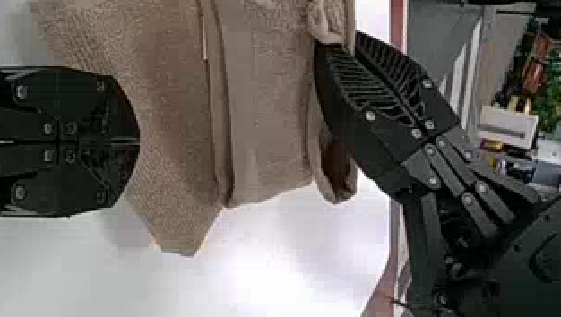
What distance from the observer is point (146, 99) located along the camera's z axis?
204 millimetres

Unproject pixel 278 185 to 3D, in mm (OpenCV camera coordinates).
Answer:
(-1, 19, 274)

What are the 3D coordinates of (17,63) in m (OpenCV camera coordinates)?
(-0.115, -0.042, 0.163)

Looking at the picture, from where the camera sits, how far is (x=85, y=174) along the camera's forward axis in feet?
0.517

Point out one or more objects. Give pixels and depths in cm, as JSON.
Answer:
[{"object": "towel", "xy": [165, 124], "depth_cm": 21.9}]

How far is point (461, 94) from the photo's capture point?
5482 mm

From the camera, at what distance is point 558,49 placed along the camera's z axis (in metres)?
9.424

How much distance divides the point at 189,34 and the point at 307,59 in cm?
7.1

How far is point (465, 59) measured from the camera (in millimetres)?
5229

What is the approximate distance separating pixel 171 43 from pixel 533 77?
35.185 feet

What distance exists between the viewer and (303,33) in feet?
0.733

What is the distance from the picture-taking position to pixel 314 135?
25.7 centimetres

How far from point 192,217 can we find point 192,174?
1.16 inches

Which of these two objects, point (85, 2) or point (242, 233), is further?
point (242, 233)

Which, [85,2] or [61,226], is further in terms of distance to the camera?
[61,226]

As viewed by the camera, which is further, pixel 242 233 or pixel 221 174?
pixel 242 233

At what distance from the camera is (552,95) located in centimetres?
886.3

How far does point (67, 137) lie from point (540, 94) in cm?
1076.0
